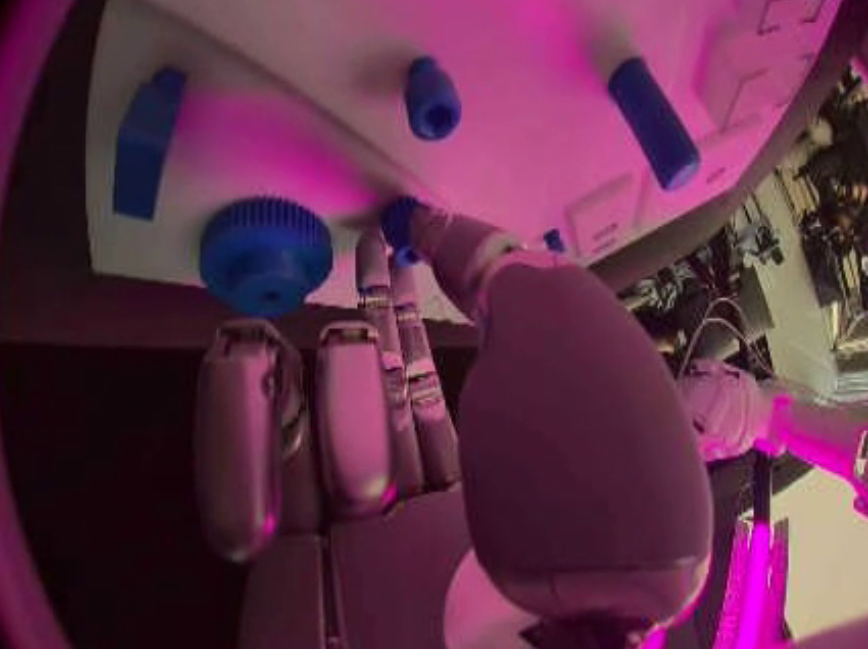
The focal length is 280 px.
Prompt: How much is the distance from the blue cylinder to the blue gear? Measure in mm. Number only.
Response: 146

Prompt: how long the short blue peg in real life
Measure in mm. Number only.
Response: 19

